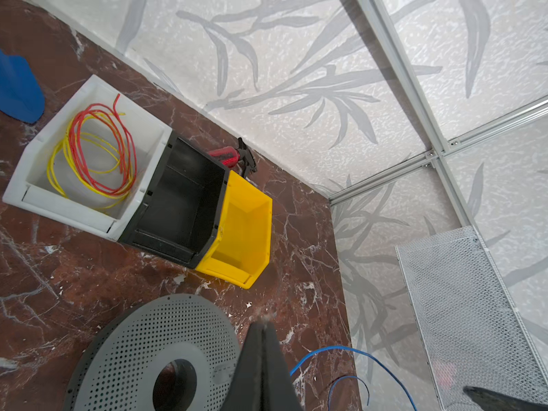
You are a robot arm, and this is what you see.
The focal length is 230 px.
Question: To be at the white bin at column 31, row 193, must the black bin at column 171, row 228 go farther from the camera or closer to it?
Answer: Closer

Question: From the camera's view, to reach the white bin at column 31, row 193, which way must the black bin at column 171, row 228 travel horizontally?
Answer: Left

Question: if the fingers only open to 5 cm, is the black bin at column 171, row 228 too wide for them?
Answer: Yes

